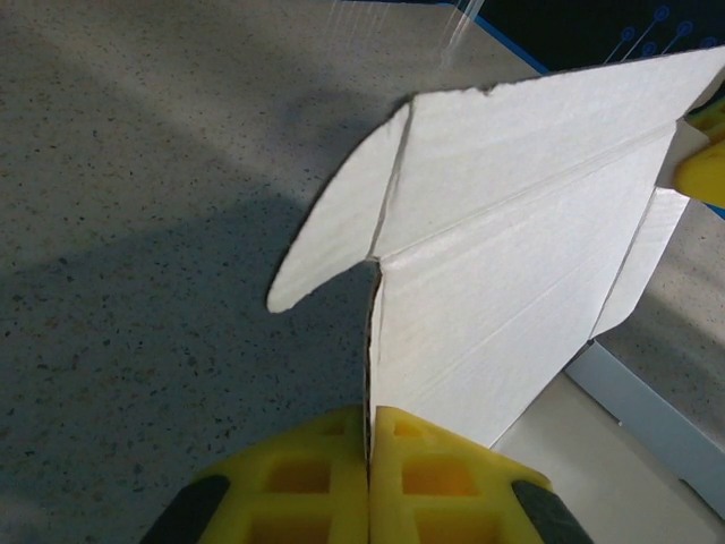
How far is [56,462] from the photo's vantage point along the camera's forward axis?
17.0 centimetres

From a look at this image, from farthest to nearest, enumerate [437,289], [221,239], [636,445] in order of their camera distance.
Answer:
1. [636,445]
2. [221,239]
3. [437,289]

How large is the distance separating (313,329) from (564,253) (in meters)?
0.14

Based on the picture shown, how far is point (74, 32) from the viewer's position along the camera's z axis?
1.095 ft

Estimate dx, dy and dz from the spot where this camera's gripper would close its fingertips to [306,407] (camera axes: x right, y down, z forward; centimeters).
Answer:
(-2.9, 3.3, 12.6)

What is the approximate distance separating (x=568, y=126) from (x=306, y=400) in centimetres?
17.3

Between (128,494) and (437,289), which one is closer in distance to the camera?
(437,289)

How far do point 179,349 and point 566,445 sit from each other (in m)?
0.23

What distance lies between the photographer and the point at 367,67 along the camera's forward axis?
1.543 feet

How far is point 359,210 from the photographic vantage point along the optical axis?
62 millimetres

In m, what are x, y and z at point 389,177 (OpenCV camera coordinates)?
(0.004, -0.013, 0.063)

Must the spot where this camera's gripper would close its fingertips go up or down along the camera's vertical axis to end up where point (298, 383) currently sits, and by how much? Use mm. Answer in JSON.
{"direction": "down", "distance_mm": 23}

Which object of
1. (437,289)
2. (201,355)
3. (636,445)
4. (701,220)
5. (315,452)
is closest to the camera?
(315,452)

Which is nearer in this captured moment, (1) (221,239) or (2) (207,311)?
(2) (207,311)

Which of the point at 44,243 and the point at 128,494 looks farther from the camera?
the point at 44,243

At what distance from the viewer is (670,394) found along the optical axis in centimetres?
32.0

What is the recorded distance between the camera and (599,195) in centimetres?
15.3

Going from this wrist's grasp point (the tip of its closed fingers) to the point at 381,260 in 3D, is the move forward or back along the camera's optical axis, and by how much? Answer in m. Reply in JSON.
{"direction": "back", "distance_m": 0.018}

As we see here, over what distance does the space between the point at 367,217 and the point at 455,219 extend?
0.03 m

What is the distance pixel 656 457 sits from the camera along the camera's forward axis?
11.11 inches

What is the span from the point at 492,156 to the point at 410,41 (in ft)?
1.81

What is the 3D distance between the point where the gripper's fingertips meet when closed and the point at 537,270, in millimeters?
81

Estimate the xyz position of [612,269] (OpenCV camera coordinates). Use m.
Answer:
(0.130, -0.001, 0.227)

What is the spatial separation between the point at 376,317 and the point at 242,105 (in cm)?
32.1

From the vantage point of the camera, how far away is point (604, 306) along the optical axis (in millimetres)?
255

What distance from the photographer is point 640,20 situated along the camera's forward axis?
2.010ft

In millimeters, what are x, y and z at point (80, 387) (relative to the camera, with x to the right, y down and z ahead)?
(-122, 50, 189)
